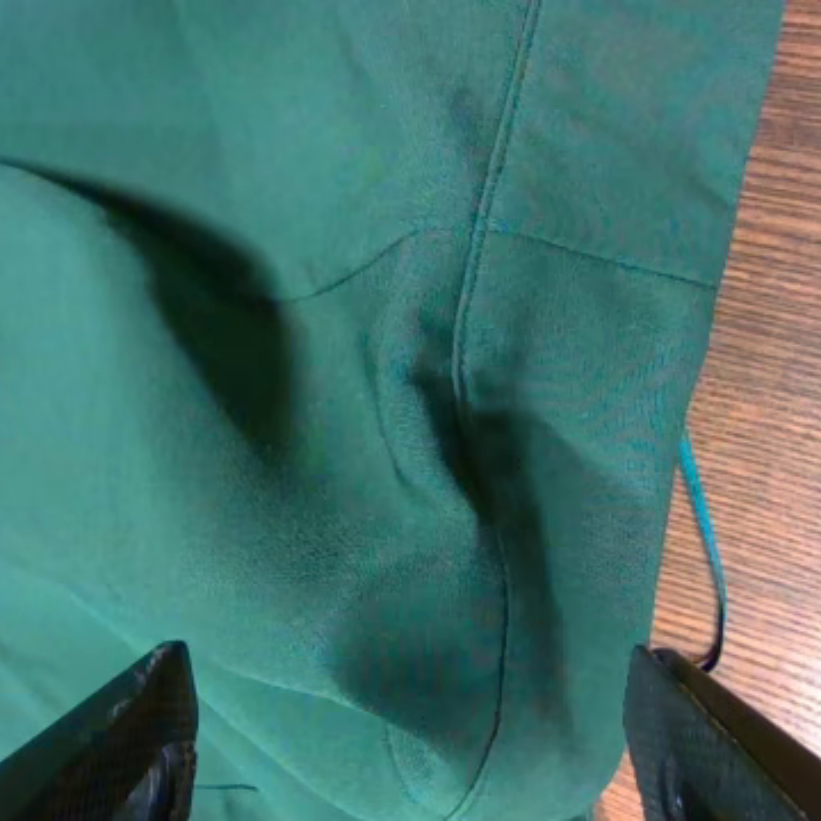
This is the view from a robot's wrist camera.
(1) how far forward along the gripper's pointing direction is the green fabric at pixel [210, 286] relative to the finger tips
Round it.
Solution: 0.13 m more.
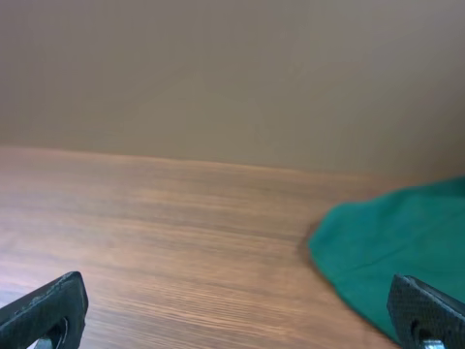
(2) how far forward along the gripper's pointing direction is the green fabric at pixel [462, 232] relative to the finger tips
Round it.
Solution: 0.22 m more.
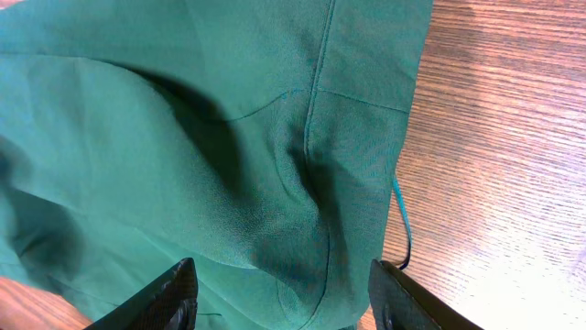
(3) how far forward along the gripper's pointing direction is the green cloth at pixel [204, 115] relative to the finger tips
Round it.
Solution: 0.12 m more.
